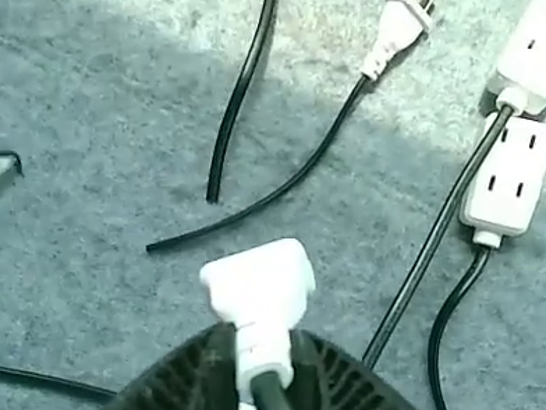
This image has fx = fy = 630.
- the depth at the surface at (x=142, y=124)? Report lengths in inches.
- approximately 11.7in
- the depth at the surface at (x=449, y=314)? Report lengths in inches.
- approximately 10.5in
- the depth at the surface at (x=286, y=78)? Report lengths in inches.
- approximately 11.6in
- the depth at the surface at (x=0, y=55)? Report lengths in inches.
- approximately 12.1in
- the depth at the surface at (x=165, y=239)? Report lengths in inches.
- approximately 11.4in
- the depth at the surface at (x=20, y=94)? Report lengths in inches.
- approximately 11.9in
